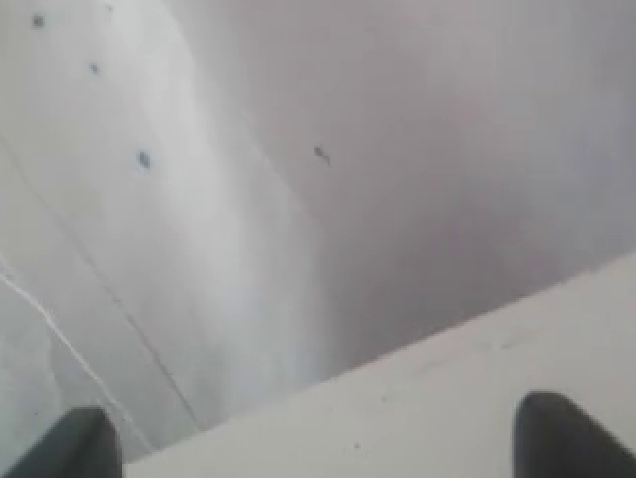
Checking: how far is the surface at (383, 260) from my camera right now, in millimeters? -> 630 millimeters
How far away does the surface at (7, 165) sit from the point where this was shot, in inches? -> 25.8 inches
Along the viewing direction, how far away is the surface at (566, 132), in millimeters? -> 575 millimeters
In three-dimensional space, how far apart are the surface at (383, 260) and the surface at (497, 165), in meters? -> 0.095 meters
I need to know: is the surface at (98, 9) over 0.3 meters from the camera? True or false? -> true
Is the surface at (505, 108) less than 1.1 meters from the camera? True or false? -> true
